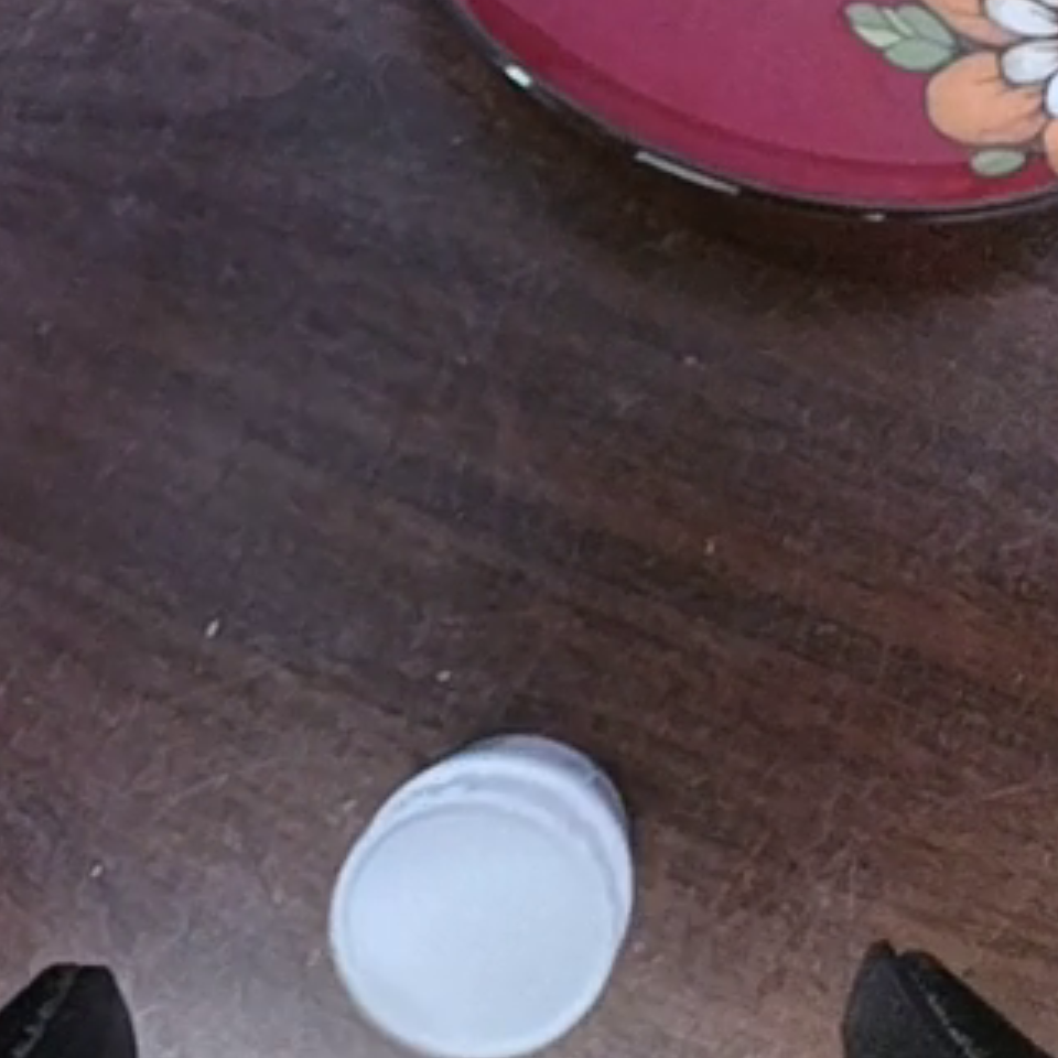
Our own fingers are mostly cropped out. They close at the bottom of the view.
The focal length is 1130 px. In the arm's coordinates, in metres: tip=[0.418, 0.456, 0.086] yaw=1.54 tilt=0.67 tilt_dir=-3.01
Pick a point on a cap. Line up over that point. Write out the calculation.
Cap: at (477, 917)
Spot straight below the gripper: (498, 1004)
Gap right in the picture ~ -0.002 m
Gap up in the picture ~ 0.009 m
Picture right, in the arm's axes = (cos(yaw), sin(yaw)) = (cos(1.54), sin(1.54)) = (0.031, 1.000)
Picture up, in the arm's axes = (-sin(yaw), cos(yaw)) = (-1.000, 0.031)
Move = gap right * picture right + gap up * picture up = -0.002 * (0.031, 1.000) + 0.009 * (-1.000, 0.031) = (-0.009, -0.002) m
New position = tip + move = (0.418, 0.456) + (-0.009, -0.002) = (0.409, 0.454) m
Length of the move = sqrt((-0.009)**2 + (-0.002)**2) = 0.009 m
Lined up already (within 0.02 m)? 0.009 < 0.02, so yes
